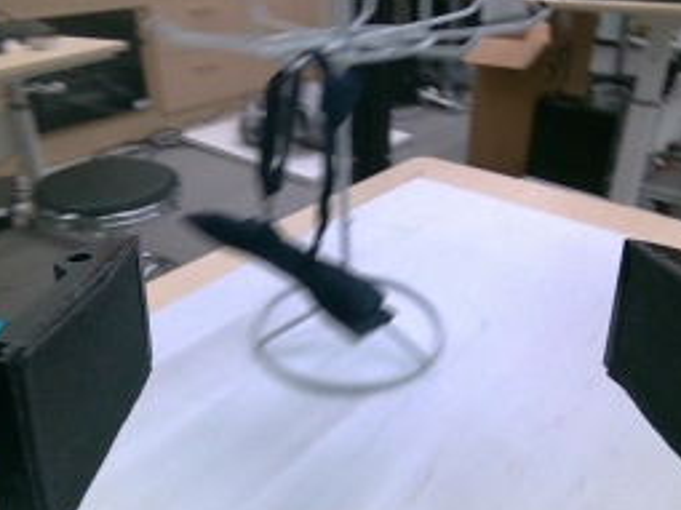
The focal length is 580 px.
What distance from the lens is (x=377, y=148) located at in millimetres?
1602

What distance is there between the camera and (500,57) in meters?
2.103

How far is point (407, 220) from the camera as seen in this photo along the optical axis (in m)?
0.582

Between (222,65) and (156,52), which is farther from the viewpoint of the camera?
(222,65)

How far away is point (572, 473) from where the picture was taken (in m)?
0.315

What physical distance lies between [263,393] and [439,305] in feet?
0.521

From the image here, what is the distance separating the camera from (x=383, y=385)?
1.214 ft

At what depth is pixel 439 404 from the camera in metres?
0.360

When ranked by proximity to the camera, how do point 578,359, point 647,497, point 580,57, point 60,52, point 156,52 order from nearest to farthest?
point 647,497 → point 578,359 → point 60,52 → point 580,57 → point 156,52

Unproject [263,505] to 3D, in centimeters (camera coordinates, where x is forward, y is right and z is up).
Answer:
(29.6, -4.0, -12.8)

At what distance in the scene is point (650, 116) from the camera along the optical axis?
1.824 meters

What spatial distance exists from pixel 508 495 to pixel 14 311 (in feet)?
5.248

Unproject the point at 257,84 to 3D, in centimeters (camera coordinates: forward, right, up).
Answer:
(320.7, -46.6, 95.7)

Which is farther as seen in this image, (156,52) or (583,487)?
(156,52)

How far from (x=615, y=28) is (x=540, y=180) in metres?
2.776

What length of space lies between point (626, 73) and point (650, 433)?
374.2cm

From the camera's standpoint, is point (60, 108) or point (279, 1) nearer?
point (60, 108)

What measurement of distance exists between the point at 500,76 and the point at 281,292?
6.343 feet

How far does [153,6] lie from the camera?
2607 millimetres

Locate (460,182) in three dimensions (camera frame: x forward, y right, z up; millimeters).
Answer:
(706, 145, 88)

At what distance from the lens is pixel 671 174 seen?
232.9 cm

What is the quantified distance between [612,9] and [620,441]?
1.715 m

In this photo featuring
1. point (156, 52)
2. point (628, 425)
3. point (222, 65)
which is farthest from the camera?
point (222, 65)
